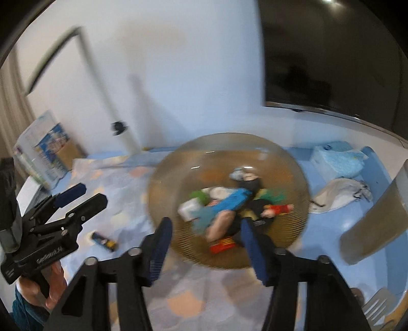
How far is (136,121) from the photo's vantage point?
0.412 metres

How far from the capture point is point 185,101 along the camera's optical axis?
352mm

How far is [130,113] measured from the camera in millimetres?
392

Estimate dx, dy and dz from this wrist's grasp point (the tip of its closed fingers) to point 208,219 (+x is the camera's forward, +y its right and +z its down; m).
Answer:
(0.114, 0.003, 0.027)

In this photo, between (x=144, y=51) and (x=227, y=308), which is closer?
(x=227, y=308)

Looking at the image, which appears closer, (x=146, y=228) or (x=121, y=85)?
(x=146, y=228)

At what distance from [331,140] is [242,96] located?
29.0cm

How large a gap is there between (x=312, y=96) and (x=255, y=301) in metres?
0.339

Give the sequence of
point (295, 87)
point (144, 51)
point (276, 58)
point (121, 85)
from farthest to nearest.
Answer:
point (121, 85) → point (144, 51) → point (295, 87) → point (276, 58)

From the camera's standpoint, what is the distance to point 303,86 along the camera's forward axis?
0.186 m

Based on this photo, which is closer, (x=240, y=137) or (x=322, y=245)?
(x=322, y=245)

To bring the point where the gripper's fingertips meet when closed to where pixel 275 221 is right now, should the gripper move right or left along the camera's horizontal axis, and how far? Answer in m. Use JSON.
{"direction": "right", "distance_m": 0.116}

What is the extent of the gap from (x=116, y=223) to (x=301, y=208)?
1.212ft

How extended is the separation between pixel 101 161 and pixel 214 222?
0.423 meters

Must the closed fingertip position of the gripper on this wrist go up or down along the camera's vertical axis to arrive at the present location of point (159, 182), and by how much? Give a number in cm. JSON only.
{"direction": "up", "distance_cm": 3.2}

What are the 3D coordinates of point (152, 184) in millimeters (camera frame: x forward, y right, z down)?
(269, -95, 9)

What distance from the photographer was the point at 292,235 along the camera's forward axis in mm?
185

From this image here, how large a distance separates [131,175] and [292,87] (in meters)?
0.407

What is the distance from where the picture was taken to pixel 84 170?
0.470 meters

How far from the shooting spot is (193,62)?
0.901 feet

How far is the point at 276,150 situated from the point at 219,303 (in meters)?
0.293

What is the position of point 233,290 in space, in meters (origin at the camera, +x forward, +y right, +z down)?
(0.192, 0.042, 0.169)

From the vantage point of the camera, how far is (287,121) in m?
0.338

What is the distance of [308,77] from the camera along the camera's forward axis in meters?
0.171

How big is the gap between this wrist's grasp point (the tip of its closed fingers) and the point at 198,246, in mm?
115

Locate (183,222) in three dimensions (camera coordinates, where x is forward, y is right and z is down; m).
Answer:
(0.267, -0.039, 0.075)

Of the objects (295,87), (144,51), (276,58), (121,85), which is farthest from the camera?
(121,85)
